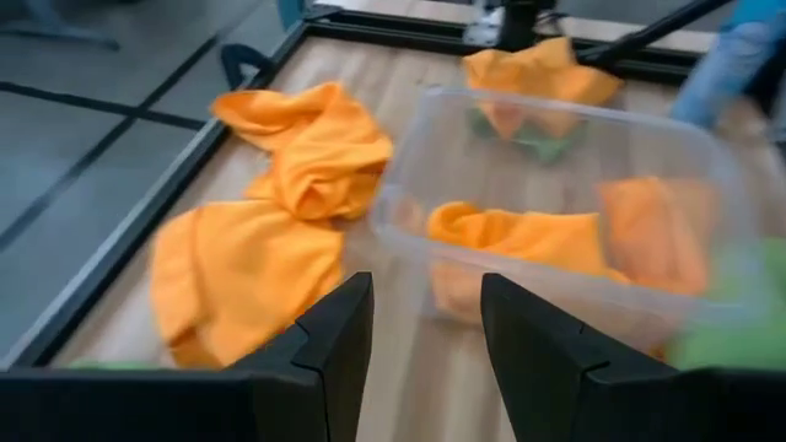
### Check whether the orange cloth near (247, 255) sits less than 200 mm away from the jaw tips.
No

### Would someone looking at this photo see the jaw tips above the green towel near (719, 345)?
Yes

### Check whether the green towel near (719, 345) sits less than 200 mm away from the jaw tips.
No

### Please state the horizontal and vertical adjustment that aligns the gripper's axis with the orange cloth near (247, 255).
Left by 157 mm, then down by 107 mm

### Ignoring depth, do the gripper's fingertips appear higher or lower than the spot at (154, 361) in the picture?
Higher

